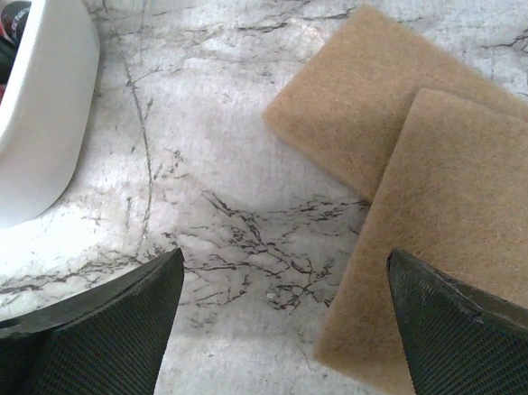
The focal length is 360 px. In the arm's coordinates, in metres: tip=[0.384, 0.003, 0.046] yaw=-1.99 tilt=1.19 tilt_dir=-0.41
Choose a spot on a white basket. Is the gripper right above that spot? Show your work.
White basket: at (45, 107)
Spot straight below the gripper: (280, 273)
Offset right in the image ≈ -0.100 m
Offset up in the image ≈ 0.063 m
Image right, in the arm's axes = (cos(yaw), sin(yaw)) = (cos(-1.99), sin(-1.99)) = (-0.407, -0.913)
Image up, in the arm's axes = (-sin(yaw), cos(yaw)) = (0.913, -0.407)
Move = offset right × image right + offset up × image up = -0.100 × (-0.407, -0.913) + 0.063 × (0.913, -0.407) = (0.098, 0.066) m
Target = tip + move = (0.384, 0.003) + (0.098, 0.066) = (0.482, 0.069) m
Distance to move = √(0.098² + 0.066²) = 0.118 m
Lined up (within 0.02 m)? 0.118 ≥ 0.02, so no
